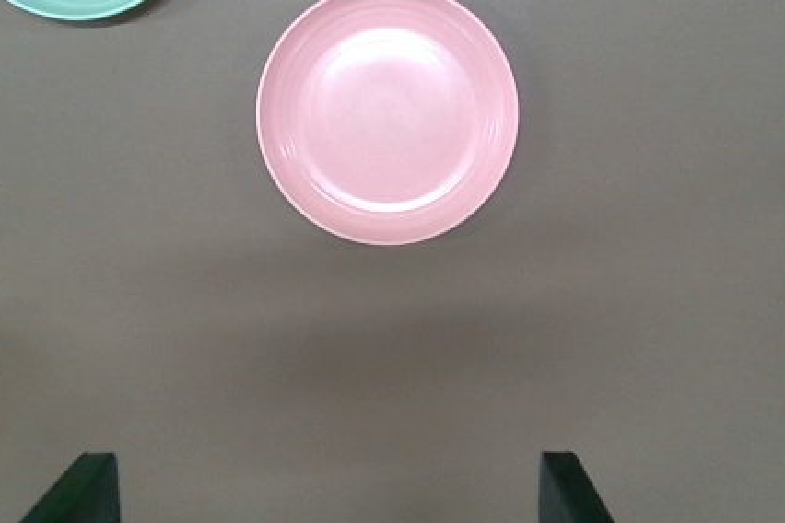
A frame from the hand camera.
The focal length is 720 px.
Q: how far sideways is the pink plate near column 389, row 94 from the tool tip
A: Approximately 0.8 in to the right.
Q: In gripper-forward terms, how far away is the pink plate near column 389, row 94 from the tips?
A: 15.9 in along the approach axis.
